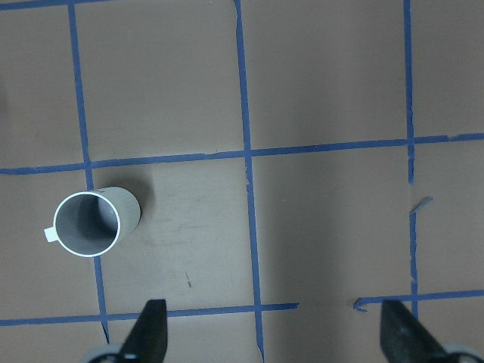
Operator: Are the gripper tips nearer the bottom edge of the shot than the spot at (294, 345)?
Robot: No.
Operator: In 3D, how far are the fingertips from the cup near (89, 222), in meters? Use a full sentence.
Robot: From the fingertips, the distance to the cup near (89, 222) comes to 0.426 meters.
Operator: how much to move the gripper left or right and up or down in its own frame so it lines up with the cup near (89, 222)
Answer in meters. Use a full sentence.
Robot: To line the gripper up with the cup near (89, 222) in its own frame, it should move 0.239 meters left and 0.038 meters down.
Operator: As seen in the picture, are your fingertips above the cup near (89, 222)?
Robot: No.
